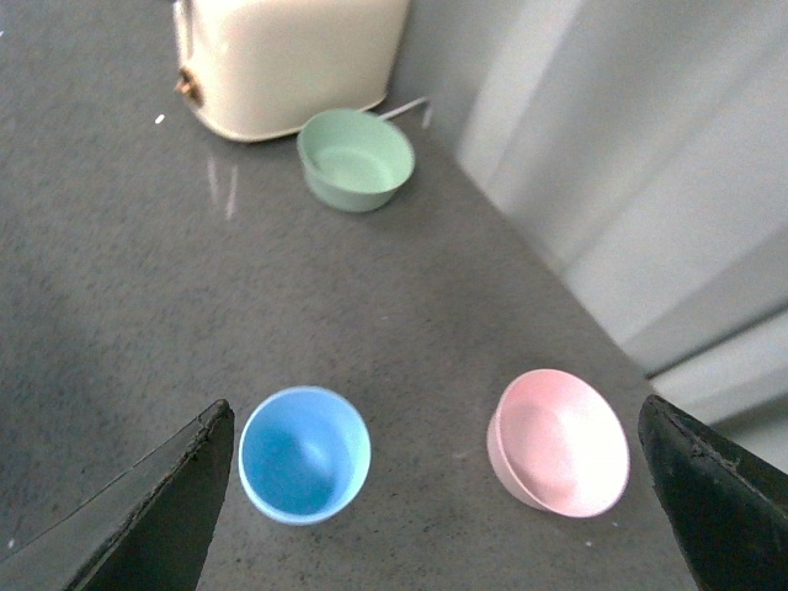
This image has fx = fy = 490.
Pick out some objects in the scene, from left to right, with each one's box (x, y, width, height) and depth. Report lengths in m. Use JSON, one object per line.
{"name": "blue cup", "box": [239, 387, 132, 139], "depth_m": 0.343}
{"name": "green cup", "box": [298, 110, 117, 103], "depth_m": 0.561}
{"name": "pink cup", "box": [488, 369, 141, 148], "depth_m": 0.446}

